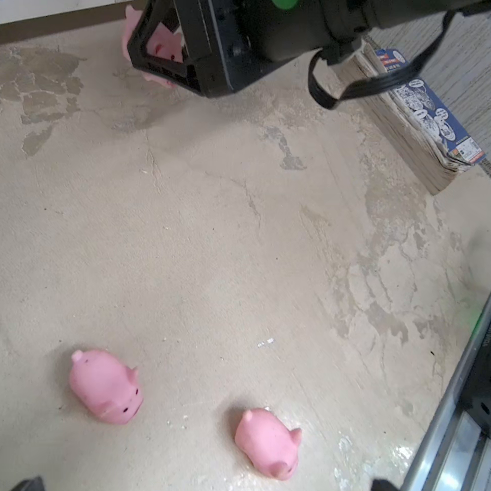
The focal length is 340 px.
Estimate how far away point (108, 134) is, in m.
0.29
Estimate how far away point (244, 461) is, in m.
0.23
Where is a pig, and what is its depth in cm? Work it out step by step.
Pixel: (268, 442)
Edge pixels: (236, 425), (299, 462)
Apparent span = √((299 − 236)² + (462 − 425)²) = 73 px
Real span ≈ 4.4 cm
Distance = focal length × real span / apparent span = 340 × 4.4 / 73 = 20.5 cm
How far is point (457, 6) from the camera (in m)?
0.13
